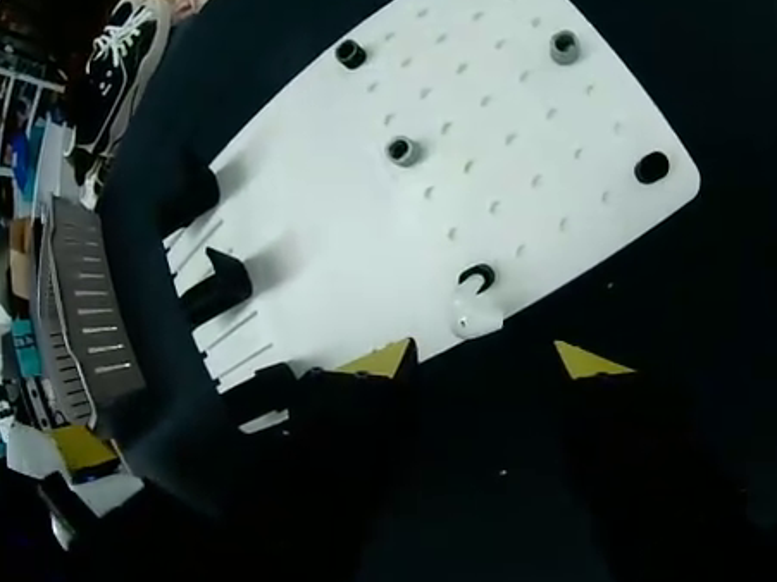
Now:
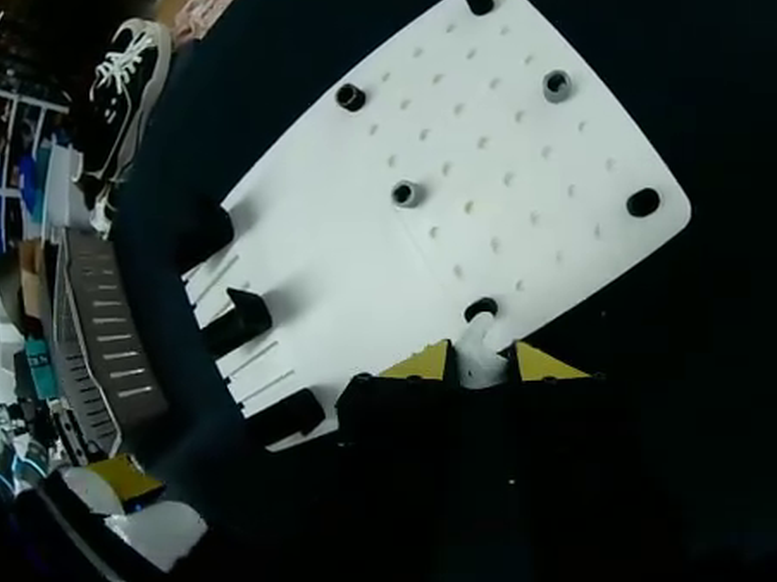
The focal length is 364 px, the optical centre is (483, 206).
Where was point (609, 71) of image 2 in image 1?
[617, 39]
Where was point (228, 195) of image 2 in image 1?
[217, 156]
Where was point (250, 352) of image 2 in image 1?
[229, 323]
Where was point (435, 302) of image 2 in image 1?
[426, 267]
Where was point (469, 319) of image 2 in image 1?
[462, 286]
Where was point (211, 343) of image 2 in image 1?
[188, 311]
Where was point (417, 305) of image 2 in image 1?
[408, 271]
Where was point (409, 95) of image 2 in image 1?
[411, 54]
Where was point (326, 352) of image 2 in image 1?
[308, 323]
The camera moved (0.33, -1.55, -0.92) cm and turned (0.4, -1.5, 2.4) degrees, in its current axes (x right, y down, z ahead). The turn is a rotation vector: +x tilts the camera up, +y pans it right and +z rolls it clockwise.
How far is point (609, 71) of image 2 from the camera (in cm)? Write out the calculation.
In image 1: (617, 39)
Lens distortion: too large to triangulate
Depth ≈ 15.5 cm
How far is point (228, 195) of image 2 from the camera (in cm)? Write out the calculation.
In image 1: (217, 156)
Lens distortion: too large to triangulate
Depth ≈ 20.4 cm
